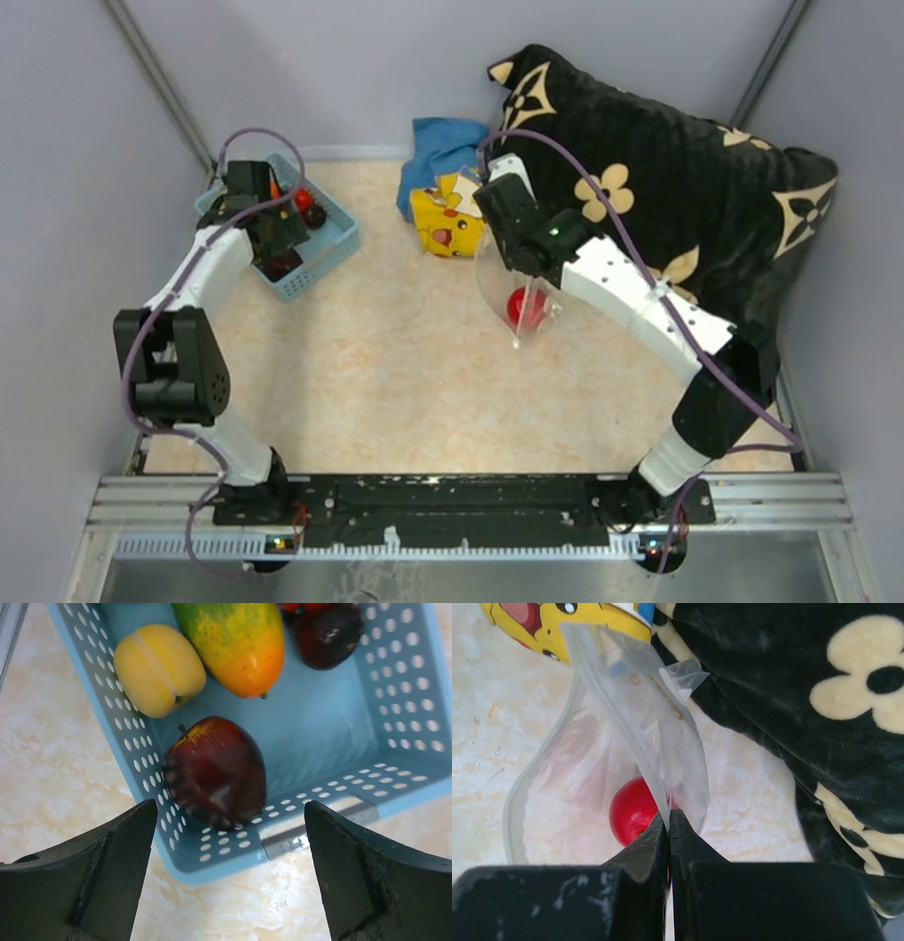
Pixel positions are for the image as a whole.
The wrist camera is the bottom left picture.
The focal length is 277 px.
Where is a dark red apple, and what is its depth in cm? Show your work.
Pixel: (215, 772)
Opposite edges: (181, 737), (257, 813)
Size in the image = sqrt((257 - 181)^2 + (813 - 737)^2) = 107 px
Real size: about 7.6 cm
Distance from the camera = focal length * real size / size in the image = 277 * 7.6 / 107 = 19.7 cm
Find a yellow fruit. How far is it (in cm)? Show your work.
Pixel: (160, 669)
Opposite edges: (124, 690), (191, 646)
Size in the image = sqrt((191 - 124)^2 + (690 - 646)^2) = 80 px
Real size: about 5.8 cm
Distance from the camera = focal length * real size / size in the image = 277 * 5.8 / 80 = 20.1 cm
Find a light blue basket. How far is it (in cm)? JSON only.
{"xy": [396, 694], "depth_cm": 20.3}
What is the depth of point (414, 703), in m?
0.19
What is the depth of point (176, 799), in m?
0.20
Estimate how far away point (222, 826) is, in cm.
20.1
